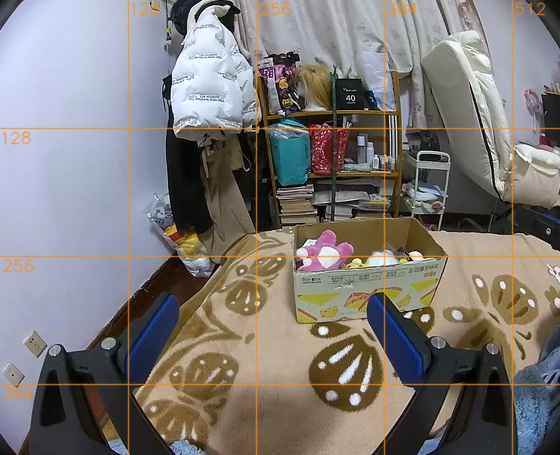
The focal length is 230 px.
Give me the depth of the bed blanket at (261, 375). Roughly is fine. 11 inches
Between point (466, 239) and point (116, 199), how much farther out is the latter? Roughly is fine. 14 inches
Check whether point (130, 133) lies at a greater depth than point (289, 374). Yes
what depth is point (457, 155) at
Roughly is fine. 35 inches
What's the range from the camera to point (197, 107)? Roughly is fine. 26 inches
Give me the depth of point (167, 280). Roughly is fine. 46 inches
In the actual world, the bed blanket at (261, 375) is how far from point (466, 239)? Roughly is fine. 24 inches
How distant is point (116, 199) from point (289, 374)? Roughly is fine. 40 inches
